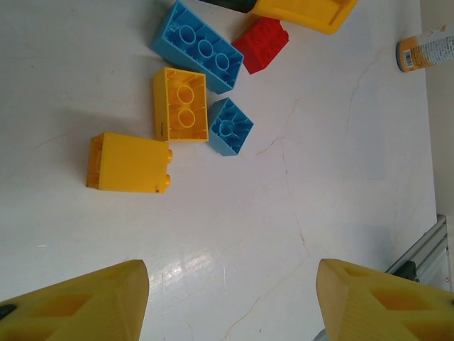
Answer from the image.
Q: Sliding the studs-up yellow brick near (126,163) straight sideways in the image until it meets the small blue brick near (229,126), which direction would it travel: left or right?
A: right
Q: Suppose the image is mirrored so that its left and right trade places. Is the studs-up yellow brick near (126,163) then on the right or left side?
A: right
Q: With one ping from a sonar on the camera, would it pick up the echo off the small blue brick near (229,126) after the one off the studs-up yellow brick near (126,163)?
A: yes
